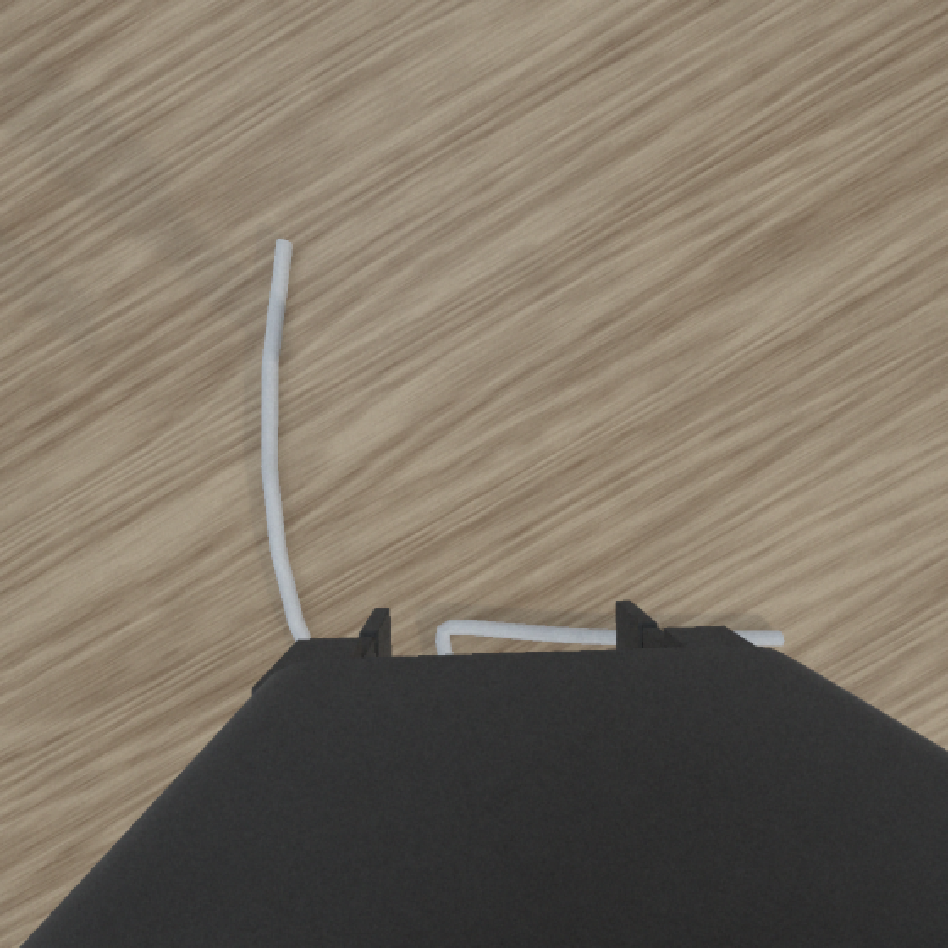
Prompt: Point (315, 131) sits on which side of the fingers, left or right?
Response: Point (315, 131)? left.

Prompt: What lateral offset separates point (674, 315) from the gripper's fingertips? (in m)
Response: Around 0.083m to the right.

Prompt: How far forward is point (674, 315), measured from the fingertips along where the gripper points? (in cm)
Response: 7.3cm in the pointing direction.

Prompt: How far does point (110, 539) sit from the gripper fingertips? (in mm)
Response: Around 195mm, I'd say.

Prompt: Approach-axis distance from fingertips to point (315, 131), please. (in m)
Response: 0.077m.

